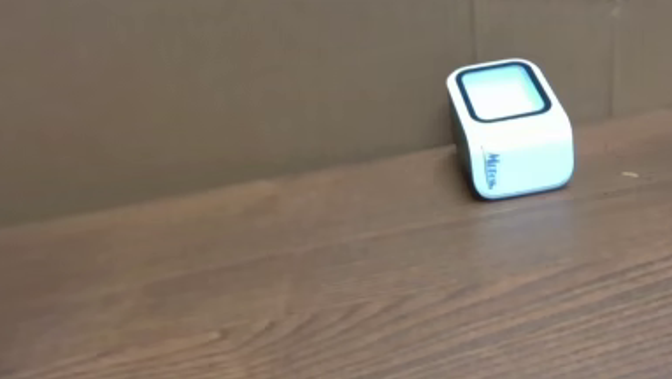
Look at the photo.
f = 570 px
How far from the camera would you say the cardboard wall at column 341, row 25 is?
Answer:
About 0.583 m.
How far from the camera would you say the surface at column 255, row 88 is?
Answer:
About 0.612 m.
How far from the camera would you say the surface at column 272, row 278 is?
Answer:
About 0.451 m.
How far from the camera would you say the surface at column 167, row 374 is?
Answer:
About 0.371 m.
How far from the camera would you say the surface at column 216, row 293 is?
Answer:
About 0.446 m.
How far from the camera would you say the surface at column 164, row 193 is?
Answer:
About 0.665 m.
